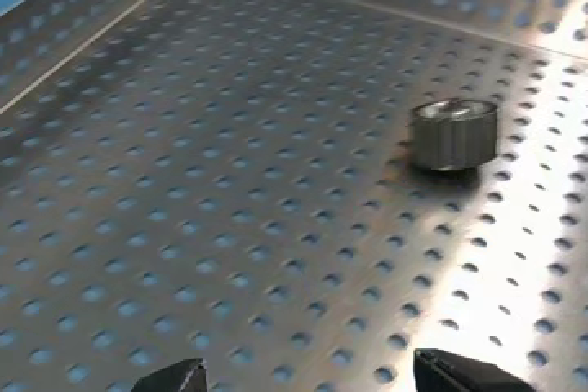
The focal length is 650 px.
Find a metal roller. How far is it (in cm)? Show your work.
Pixel: (453, 136)
Endpoints: (410, 134), (497, 134)
Apparent size = 497 − 410 = 87 px
Real size ≈ 3.6 cm
Depth = focal length × real size / apparent size = 650 × 3.6 / 87 = 26.9 cm
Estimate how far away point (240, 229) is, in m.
0.259
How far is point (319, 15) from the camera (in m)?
0.366
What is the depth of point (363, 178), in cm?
27.9
